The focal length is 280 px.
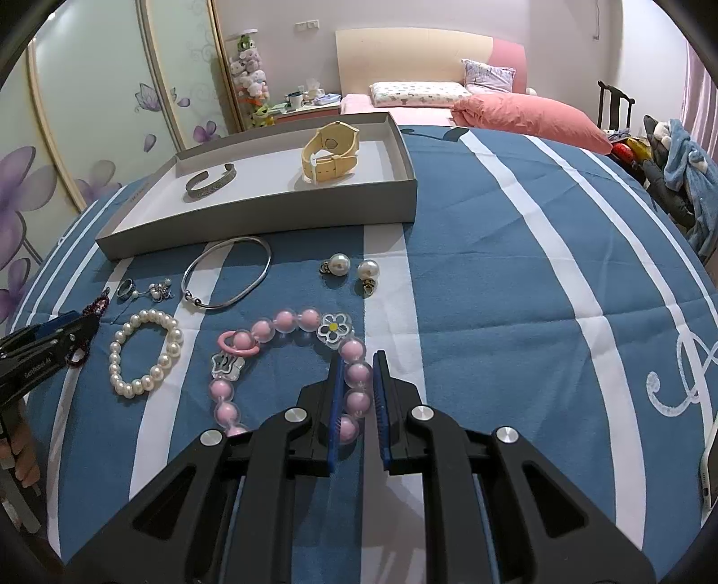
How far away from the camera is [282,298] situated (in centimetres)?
16.1

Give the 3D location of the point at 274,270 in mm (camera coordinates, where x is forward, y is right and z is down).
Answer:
(177, -55, -14)

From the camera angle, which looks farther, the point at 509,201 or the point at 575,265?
the point at 509,201

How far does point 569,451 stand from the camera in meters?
0.09

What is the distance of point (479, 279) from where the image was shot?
156mm

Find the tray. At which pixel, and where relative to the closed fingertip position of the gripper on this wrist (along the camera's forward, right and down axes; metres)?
(269, 222), offset (0.063, -0.066, -0.087)

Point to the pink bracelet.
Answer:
[287, 364]

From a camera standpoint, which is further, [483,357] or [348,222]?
[348,222]

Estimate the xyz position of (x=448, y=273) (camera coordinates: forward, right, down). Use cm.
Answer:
(16.1, 5.4, -1.1)

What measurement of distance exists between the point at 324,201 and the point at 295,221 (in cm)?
2.8

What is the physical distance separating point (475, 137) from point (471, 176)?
135mm

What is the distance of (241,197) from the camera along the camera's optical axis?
0.813 ft

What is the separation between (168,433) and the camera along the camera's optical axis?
0.357 ft

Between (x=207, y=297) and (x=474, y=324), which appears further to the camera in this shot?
(x=207, y=297)

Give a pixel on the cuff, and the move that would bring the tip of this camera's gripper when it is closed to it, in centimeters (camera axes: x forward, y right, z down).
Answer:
(211, 183), offset (13.3, -16.6, -15.8)

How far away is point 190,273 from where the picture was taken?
0.18 meters

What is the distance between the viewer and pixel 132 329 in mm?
152

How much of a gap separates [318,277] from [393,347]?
0.216 ft

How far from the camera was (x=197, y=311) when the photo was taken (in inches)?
6.33

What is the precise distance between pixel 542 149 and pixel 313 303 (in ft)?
1.29
